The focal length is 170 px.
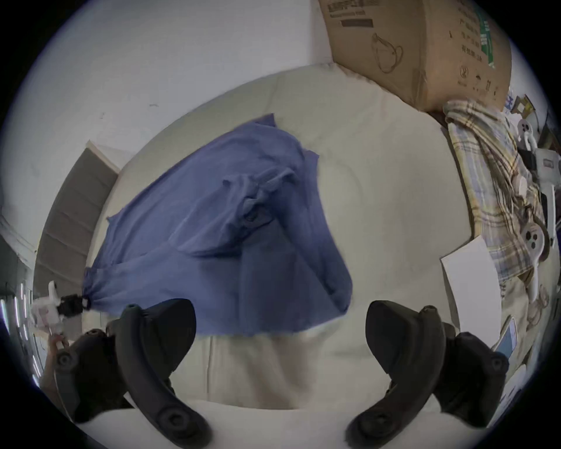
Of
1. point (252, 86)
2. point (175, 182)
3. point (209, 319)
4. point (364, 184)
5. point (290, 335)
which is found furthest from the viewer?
point (252, 86)

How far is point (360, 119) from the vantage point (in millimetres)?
245

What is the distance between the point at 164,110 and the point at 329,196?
97.7 centimetres

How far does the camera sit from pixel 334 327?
13.0cm

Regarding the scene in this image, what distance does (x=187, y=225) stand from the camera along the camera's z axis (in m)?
0.246

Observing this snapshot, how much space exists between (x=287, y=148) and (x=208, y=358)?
1.003 ft

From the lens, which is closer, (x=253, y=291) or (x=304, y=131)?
(x=253, y=291)

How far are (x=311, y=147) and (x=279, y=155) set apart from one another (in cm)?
5.4

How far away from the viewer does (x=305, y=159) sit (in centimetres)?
22.6

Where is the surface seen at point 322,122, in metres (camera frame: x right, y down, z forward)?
(0.078, -0.190, 0.264)

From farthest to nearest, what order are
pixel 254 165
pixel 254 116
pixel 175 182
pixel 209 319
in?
pixel 254 116 → pixel 175 182 → pixel 254 165 → pixel 209 319

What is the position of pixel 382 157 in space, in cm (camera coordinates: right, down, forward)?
(14.5, -9.5, 19.5)

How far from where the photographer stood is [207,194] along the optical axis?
250mm

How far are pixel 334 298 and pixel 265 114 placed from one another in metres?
0.395

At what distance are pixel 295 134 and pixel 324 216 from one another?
0.564 ft

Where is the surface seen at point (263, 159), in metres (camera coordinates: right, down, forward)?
(-0.026, -0.100, 0.241)

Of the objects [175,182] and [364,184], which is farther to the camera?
[175,182]

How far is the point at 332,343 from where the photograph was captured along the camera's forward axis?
0.124 meters

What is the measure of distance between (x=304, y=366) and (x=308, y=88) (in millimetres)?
578

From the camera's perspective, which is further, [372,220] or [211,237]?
[211,237]

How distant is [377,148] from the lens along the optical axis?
20.5 cm

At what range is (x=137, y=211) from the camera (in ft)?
1.022

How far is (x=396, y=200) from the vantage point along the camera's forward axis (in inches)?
6.47
